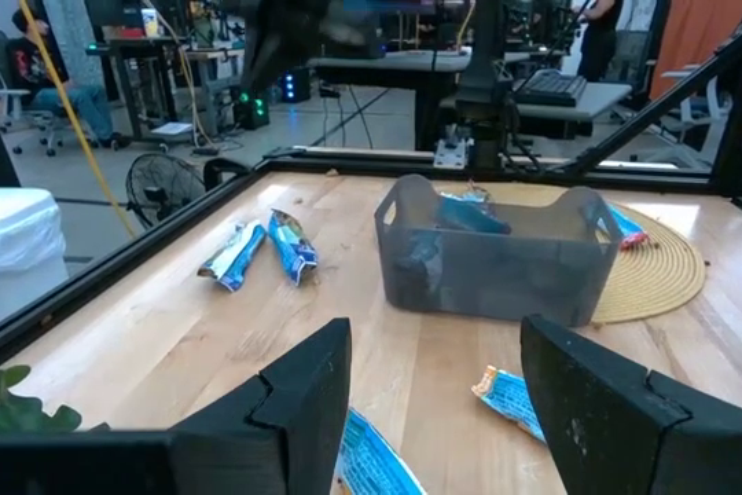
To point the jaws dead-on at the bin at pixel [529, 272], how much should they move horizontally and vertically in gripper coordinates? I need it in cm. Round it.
10 cm right, 8 cm down.

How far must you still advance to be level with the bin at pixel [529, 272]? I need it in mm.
About 223 mm.

